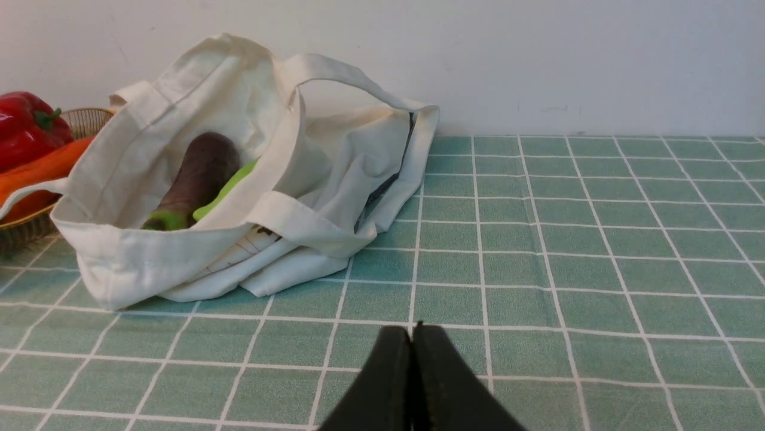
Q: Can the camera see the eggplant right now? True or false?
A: True.
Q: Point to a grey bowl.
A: I don't see the grey bowl anywhere in the frame.
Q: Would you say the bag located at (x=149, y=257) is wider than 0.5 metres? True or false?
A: False.
